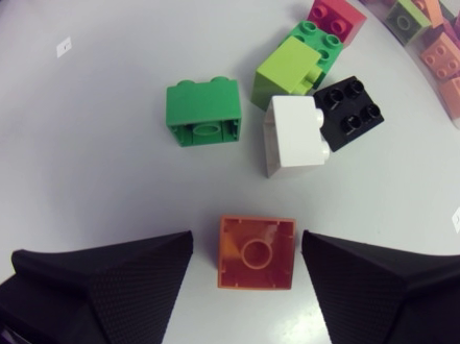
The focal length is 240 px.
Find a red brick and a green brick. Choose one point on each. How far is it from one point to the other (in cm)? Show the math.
Red brick: pixel (335, 18), depth ≈ 11.8 cm
Green brick: pixel (204, 113), depth ≈ 9.4 cm
Offset across the image ≈ 10.3 cm
Depth offset = 11.8 - 9.4 = 2.4 cm
Straight-line distance = √(offset across the image² + depth offset²) = √(10.3² + 2.4²) = 10.6 cm
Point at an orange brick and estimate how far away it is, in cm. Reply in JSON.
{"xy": [258, 250], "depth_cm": 10.0}
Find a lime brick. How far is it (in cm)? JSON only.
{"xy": [291, 69], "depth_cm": 10.1}
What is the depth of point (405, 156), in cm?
13.4
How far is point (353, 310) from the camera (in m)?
0.063
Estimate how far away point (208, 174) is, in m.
0.122
